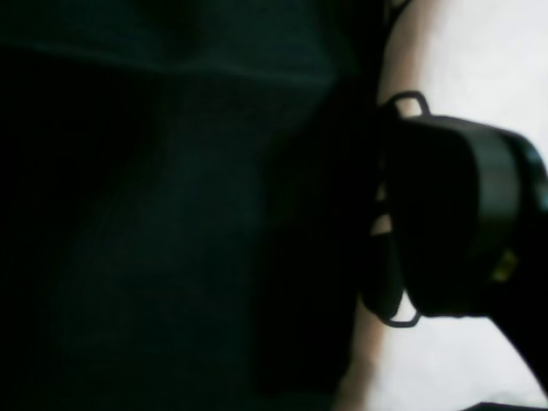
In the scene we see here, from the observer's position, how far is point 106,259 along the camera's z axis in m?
0.150

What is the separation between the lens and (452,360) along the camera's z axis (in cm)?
17.0

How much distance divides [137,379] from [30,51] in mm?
113

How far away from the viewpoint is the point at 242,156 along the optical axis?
15.4cm

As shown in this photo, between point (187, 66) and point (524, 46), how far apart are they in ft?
0.369

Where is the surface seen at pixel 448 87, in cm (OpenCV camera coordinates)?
(5.4, -3.8, 15.6)

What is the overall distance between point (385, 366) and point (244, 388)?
0.049m

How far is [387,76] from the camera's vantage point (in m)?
0.155

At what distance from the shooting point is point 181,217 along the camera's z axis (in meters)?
0.154

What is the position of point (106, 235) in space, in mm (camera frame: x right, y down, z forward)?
(-54, 10, 148)

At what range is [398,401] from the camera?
16.6 cm

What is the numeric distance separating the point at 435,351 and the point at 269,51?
111mm

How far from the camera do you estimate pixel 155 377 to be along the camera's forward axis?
164mm

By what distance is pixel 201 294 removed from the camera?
0.162 metres

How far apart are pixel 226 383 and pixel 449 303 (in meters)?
0.113

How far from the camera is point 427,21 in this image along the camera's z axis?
0.149m

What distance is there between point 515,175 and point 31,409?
157mm

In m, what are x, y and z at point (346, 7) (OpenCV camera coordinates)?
(0.023, -0.064, 0.153)
